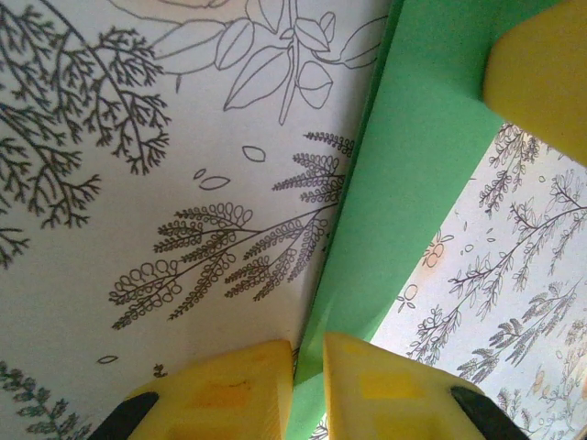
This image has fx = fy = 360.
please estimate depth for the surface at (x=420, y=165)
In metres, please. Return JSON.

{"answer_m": 0.088}

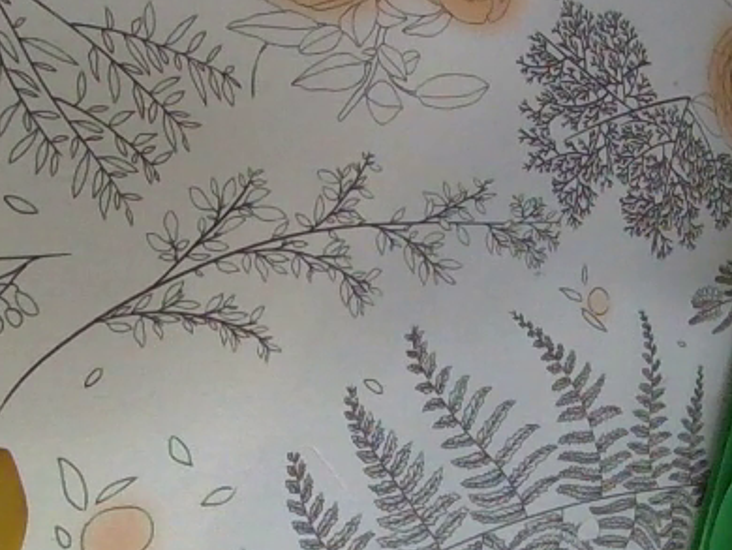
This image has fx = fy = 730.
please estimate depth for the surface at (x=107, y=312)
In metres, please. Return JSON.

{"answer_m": 0.137}

